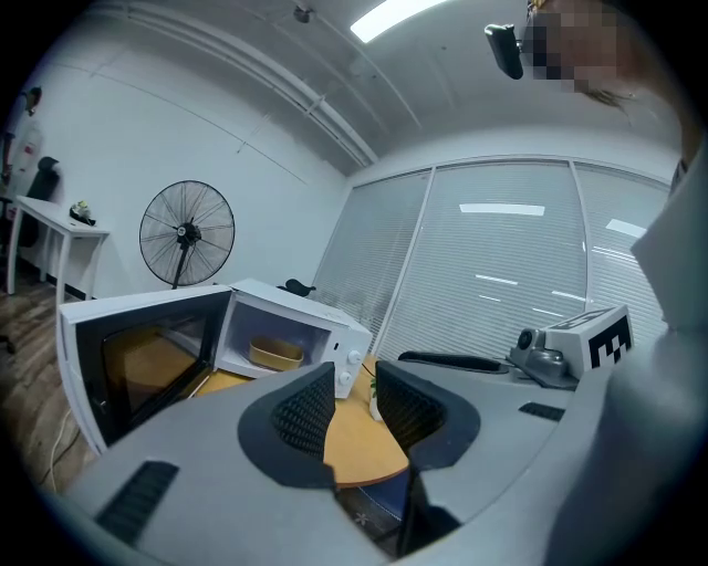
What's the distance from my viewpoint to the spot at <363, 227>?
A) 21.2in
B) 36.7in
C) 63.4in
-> C
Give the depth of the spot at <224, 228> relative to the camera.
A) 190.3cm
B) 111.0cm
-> B
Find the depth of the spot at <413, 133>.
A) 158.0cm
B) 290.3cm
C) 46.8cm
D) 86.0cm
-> A
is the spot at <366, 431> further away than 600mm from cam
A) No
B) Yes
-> A
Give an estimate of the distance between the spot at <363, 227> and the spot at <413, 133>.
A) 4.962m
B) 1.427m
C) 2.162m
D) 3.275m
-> B
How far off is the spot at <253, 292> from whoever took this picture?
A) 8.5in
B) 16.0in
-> B
